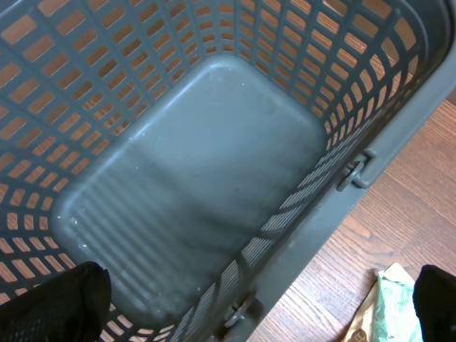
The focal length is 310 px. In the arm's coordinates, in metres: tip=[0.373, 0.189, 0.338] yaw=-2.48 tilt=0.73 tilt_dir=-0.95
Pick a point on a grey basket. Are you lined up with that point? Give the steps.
Grey basket: at (189, 180)
Going straight down, the gripper lands at: (249, 273)
Error right in the picture: about -0.079 m
Error up in the picture: about 0.110 m
Picture right, in the arm's axes = (cos(yaw), sin(yaw)) = (cos(-2.48), sin(-2.48)) = (-0.789, -0.614)
Picture up, in the arm's axes = (-sin(yaw), cos(yaw)) = (0.614, -0.789)
Move = error right * picture right + error up * picture up = -0.079 * (-0.789, -0.614) + 0.110 * (0.614, -0.789) = (0.130, -0.038) m
Goal = tip + move = (0.373, 0.189) + (0.130, -0.038) = (0.503, 0.151) m
Distance to move = sqrt(0.130^2 + (-0.038)^2) = 0.135 m
Lined up (within 0.02 m)? 0.135 >= 0.02, so no
